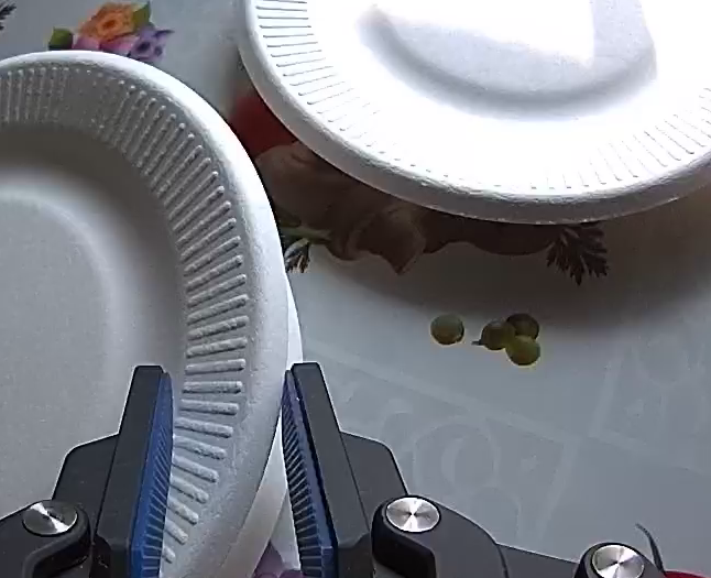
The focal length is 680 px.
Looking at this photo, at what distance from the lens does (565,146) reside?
0.163 metres

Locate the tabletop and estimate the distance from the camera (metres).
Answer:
(605,411), 0.145 metres

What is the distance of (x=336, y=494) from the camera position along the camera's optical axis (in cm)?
8.9

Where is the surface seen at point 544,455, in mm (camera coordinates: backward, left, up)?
(-144, -43, -37)

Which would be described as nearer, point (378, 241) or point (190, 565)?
point (190, 565)

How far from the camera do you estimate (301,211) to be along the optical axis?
17.8cm

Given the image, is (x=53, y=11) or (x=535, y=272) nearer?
(x=535, y=272)

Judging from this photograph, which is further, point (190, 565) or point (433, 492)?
point (433, 492)

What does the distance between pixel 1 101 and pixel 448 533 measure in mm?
159

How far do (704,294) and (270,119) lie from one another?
130 millimetres

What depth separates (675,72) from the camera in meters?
0.172

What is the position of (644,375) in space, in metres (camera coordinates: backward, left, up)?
(-0.147, -0.068, -0.021)

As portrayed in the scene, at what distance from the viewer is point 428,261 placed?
16.7 centimetres

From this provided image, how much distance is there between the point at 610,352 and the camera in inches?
5.92

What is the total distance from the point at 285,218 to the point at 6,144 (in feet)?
0.263

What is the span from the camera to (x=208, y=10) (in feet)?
0.717

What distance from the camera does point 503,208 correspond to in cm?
15.4

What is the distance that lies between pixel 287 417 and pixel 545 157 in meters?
0.092
